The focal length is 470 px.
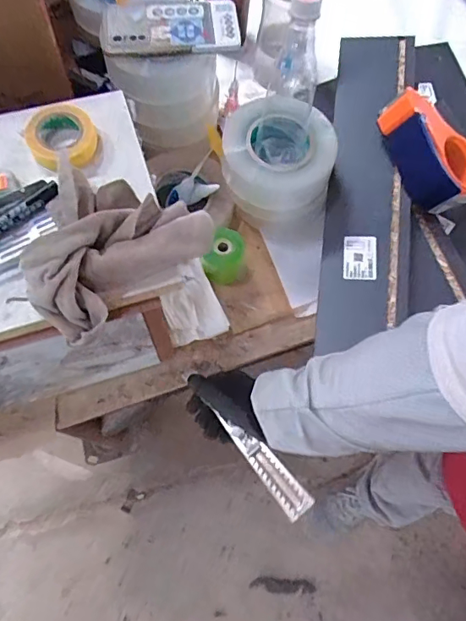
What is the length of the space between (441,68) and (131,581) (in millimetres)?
1152

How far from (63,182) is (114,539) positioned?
2.968ft

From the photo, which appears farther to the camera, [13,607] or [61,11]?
[13,607]

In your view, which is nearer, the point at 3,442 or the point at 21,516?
the point at 3,442

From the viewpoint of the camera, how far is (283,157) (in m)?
0.617

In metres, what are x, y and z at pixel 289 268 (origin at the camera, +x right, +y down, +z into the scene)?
(0.080, -0.060, 0.669)

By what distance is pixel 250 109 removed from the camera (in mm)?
615

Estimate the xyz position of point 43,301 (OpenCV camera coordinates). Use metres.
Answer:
(-0.150, -0.008, 0.376)

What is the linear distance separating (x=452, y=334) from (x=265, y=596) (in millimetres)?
942

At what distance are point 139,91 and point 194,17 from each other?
113 millimetres

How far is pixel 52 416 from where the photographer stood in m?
0.591

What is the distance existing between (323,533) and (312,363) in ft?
2.575

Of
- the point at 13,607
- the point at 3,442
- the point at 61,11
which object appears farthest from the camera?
the point at 13,607

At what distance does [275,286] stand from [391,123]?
10.43 inches

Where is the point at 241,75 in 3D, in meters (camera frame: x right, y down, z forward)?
(0.014, -0.379, 0.753)

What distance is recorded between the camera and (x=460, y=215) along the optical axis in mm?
662

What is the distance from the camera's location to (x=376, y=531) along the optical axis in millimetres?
1080

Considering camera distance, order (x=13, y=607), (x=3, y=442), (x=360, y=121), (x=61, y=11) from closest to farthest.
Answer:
(x=3, y=442)
(x=360, y=121)
(x=61, y=11)
(x=13, y=607)

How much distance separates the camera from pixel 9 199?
1.390 feet

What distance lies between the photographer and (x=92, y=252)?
385 mm

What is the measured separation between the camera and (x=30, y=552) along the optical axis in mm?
1048

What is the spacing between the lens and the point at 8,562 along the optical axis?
1.041 metres
